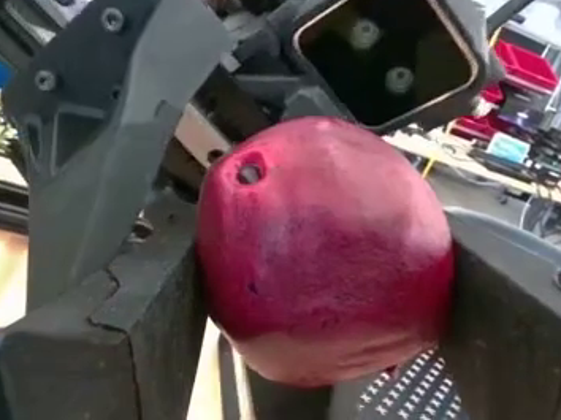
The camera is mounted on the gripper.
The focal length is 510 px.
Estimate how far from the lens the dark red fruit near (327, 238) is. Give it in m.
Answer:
0.079 metres
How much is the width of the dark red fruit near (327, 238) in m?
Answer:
0.041 metres
